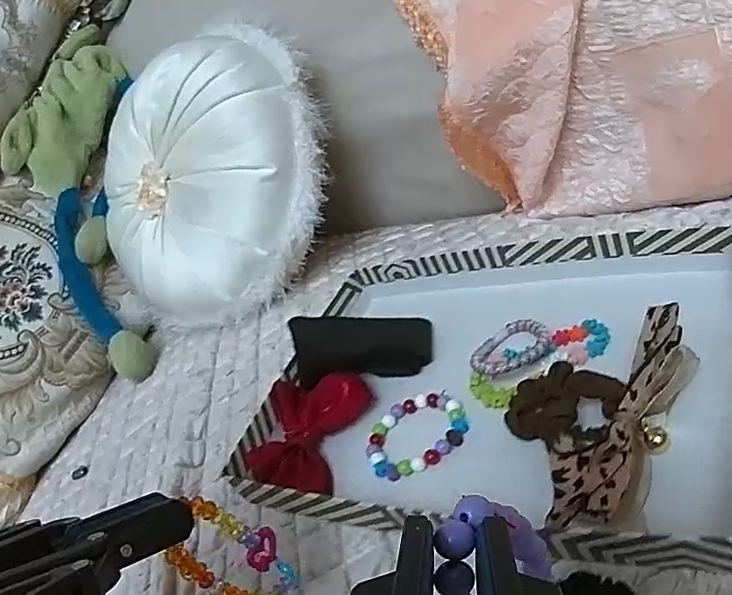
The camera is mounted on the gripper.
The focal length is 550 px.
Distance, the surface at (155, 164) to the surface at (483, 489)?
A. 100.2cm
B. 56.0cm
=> B
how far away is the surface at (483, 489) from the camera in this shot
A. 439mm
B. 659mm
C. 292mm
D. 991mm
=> C
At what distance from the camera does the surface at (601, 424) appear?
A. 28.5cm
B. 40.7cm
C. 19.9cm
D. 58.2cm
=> A
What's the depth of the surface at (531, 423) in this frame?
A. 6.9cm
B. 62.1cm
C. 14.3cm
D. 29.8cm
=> D
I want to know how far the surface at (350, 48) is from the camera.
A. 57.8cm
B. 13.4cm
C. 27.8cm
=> A
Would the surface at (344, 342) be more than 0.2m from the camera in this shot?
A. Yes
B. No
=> A
